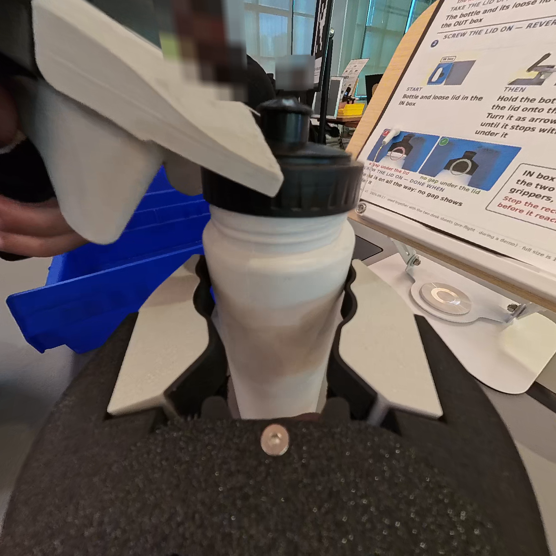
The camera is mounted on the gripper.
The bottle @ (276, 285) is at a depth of nine centimetres.
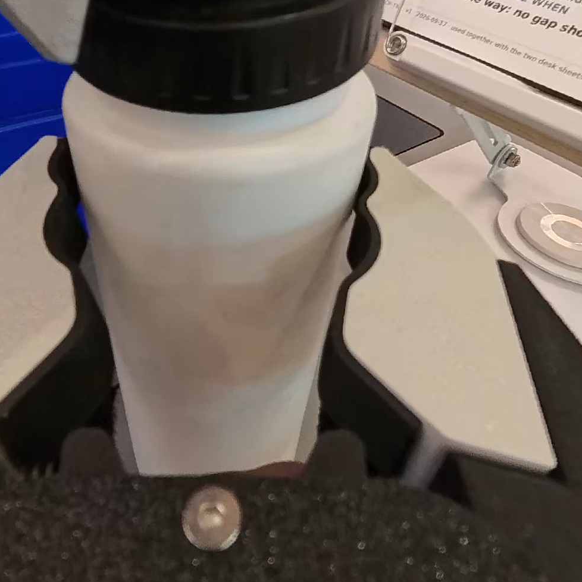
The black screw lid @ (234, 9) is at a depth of six centimetres.
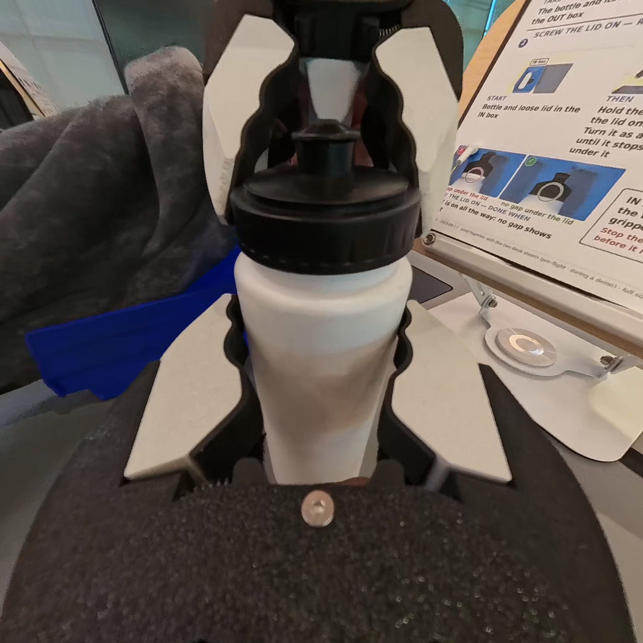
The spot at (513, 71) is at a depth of twenty-three centimetres.
